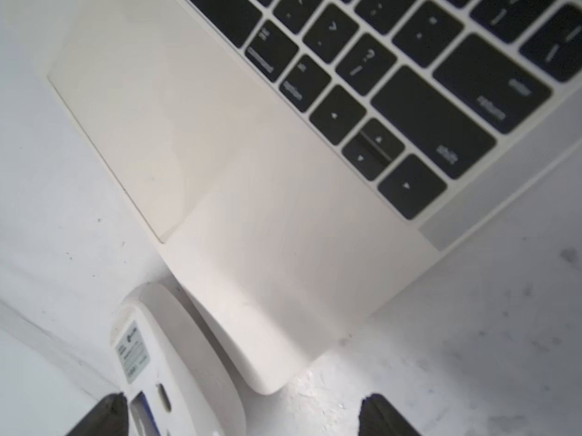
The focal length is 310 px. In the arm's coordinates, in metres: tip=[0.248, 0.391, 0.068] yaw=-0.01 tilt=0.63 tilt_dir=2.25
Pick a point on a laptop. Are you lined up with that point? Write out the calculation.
Laptop: pixel (318, 110)
Spot straight below the gripper: (293, 354)
Offset right in the image ≈ 0.012 m
Offset up in the image ≈ 0.098 m
Image right, in the arm's axes = (cos(yaw), sin(yaw)) = (cos(-0.01), sin(-0.01)) = (1.000, -0.010)
Image up, in the arm's axes = (-sin(yaw), cos(yaw)) = (0.010, 1.000)
Move = offset right * image right + offset up * image up = 0.012 * (1.000, -0.010) + 0.098 * (0.010, 1.000) = (0.013, 0.098) m
Goal = tip + move = (0.248, 0.391) + (0.013, 0.098) = (0.261, 0.489) m
Distance to move = sqrt(0.013^2 + 0.098^2) = 0.099 m
Lined up (within 0.02 m)? 0.099 >= 0.02, so no
